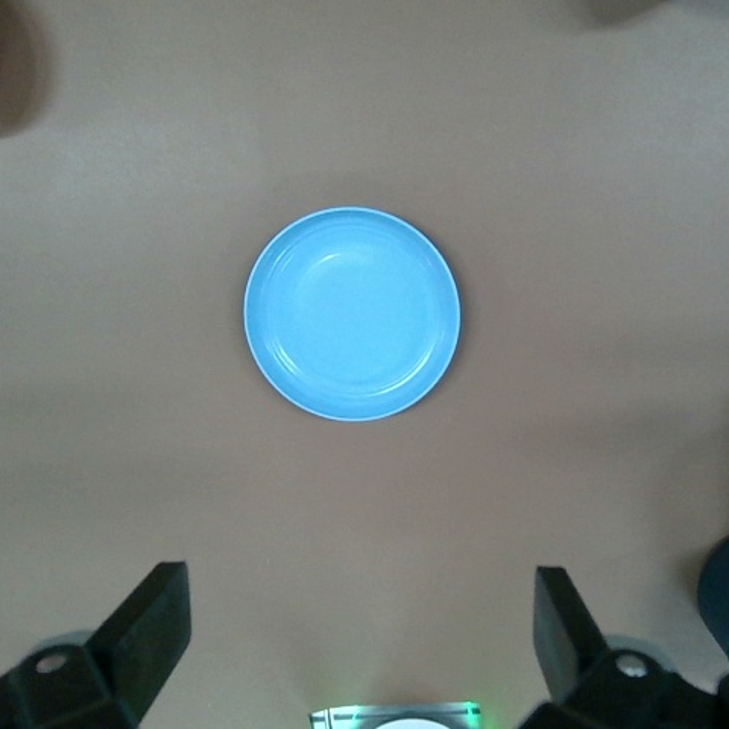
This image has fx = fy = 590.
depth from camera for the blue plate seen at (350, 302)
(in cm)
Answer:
The depth is 55.0 centimeters.
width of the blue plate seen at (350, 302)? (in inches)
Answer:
7.8 inches
